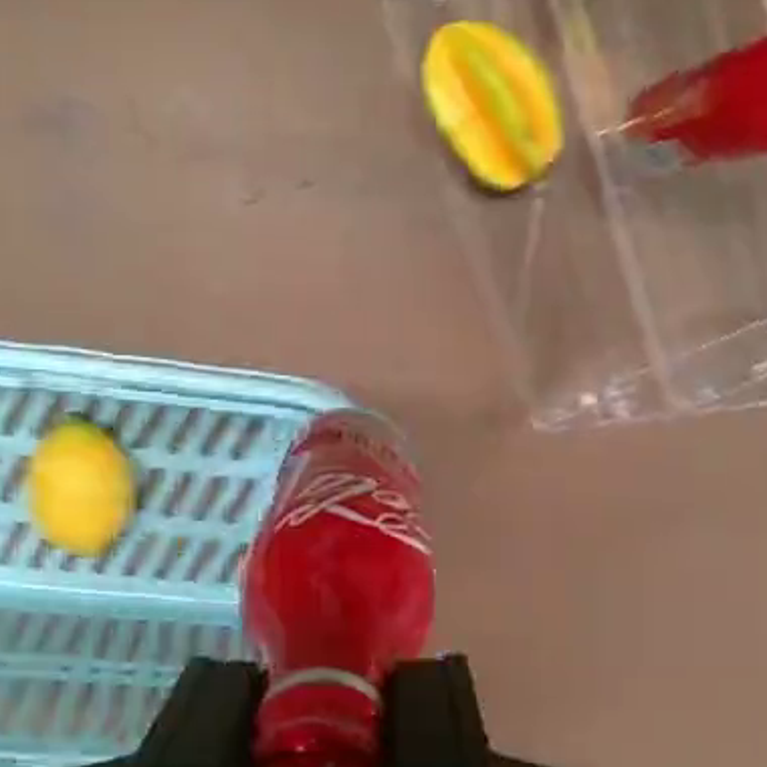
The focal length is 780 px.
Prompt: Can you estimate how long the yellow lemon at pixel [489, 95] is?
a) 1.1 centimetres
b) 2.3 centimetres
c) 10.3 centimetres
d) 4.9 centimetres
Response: c

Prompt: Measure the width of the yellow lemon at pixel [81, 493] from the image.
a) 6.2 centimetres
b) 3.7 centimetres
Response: a

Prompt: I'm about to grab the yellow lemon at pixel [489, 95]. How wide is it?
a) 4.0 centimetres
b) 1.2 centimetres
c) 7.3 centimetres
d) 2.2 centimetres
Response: c

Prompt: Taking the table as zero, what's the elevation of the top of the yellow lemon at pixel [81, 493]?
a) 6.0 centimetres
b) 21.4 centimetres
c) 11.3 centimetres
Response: a

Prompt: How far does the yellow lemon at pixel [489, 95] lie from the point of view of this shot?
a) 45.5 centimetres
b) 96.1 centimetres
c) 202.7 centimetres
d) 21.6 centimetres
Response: a

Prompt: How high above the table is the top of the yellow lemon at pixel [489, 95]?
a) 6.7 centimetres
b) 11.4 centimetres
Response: a

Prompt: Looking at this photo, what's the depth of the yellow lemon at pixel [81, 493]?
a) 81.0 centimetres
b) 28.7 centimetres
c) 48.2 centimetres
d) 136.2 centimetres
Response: c

